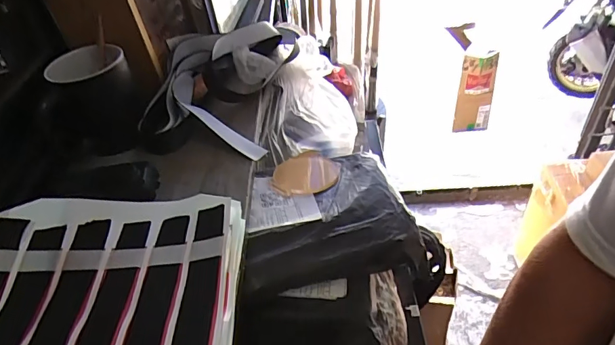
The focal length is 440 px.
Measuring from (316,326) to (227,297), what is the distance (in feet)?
0.411

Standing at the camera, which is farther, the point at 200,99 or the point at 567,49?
the point at 567,49

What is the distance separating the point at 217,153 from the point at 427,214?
1.490 m

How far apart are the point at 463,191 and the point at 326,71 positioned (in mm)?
1340

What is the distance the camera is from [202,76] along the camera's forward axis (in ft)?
1.829

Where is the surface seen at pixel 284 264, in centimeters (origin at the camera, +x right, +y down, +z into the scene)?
(-2.1, 8.5, 41.0)

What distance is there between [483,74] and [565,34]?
50.8 cm

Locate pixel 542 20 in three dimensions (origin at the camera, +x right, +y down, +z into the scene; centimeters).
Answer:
(129.8, -83.8, 245.1)

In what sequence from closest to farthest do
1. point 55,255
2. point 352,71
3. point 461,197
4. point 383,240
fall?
point 55,255, point 383,240, point 352,71, point 461,197

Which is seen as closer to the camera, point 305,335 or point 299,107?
point 305,335

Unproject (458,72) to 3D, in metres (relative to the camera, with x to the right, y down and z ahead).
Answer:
(0.832, -0.555, 2.453)

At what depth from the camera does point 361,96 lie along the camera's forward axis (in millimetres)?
1050

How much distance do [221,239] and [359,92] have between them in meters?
0.761

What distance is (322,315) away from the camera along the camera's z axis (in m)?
0.414

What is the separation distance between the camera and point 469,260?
5.402 feet

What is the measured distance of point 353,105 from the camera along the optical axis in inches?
40.21

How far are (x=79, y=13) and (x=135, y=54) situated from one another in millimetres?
68

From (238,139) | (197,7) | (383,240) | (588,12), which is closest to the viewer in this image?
(383,240)

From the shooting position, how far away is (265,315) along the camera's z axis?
0.414 metres

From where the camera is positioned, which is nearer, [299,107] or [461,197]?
[299,107]

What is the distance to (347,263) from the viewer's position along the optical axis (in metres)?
0.426

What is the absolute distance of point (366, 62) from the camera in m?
1.311

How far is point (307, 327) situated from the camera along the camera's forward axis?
422 millimetres
